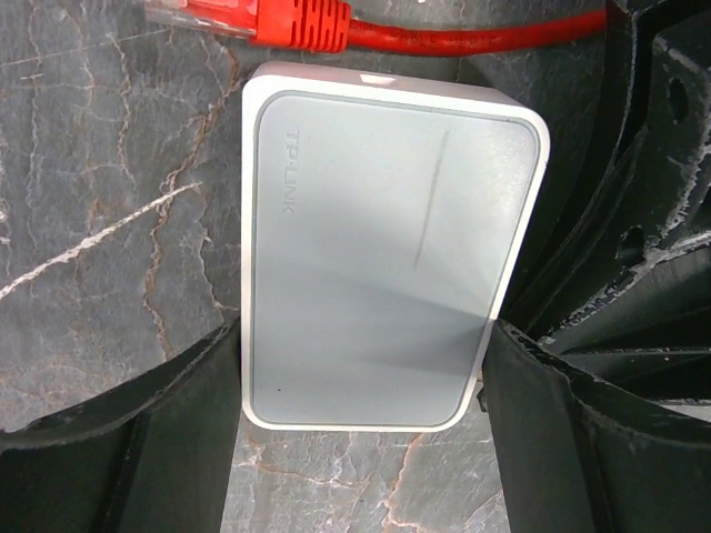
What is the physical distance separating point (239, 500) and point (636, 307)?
162 millimetres

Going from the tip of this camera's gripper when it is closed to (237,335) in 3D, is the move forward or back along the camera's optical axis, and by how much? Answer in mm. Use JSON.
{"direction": "back", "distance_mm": 18}

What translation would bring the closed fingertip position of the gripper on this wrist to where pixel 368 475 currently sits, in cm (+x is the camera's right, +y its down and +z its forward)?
(0.2, 6.8, 5.0)

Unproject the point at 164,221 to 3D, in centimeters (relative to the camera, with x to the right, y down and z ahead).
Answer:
(-5.3, -1.3, 13.6)

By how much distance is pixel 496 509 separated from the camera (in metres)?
0.227

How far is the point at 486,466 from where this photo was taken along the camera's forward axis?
21.1 centimetres

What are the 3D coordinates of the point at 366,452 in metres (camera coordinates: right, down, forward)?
(0.004, 0.075, 0.193)

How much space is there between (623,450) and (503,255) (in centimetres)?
6.5

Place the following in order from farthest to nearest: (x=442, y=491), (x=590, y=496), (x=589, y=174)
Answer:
(x=442, y=491) → (x=589, y=174) → (x=590, y=496)

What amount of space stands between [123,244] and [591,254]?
4.93 inches

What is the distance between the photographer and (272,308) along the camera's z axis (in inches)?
4.96

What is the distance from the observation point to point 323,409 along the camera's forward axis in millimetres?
144

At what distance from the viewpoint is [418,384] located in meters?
0.142

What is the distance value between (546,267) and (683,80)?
67 millimetres

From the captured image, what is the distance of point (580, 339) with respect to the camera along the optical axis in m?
0.130

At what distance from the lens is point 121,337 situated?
0.492ft

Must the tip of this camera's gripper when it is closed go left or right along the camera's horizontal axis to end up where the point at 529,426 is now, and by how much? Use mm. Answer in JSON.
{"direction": "right", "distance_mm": 34}

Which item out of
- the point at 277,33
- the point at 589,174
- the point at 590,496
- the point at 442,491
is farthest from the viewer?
the point at 442,491

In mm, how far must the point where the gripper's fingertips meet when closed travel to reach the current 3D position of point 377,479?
88

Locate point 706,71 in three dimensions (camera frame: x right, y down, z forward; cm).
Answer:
(5.3, -3.0, 7.1)

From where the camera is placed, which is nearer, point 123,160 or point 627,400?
point 627,400

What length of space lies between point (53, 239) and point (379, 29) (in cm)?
10.3

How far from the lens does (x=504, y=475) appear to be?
122 millimetres

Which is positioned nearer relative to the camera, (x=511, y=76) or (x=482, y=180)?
(x=482, y=180)

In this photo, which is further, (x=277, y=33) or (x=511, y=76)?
(x=511, y=76)

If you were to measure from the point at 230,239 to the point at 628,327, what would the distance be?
0.372ft

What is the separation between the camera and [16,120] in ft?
0.388
